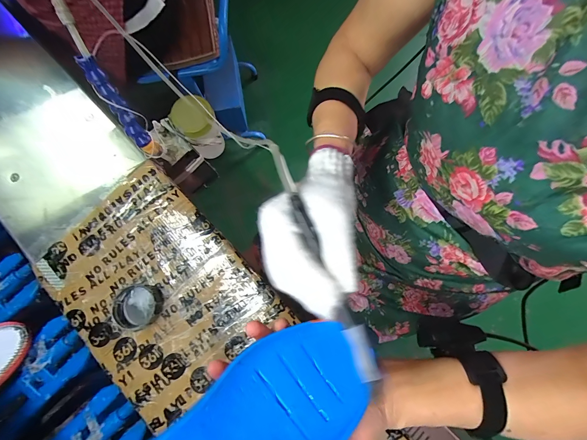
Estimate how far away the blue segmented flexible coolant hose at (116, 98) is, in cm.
38.2
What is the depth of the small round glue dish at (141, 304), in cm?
39.0
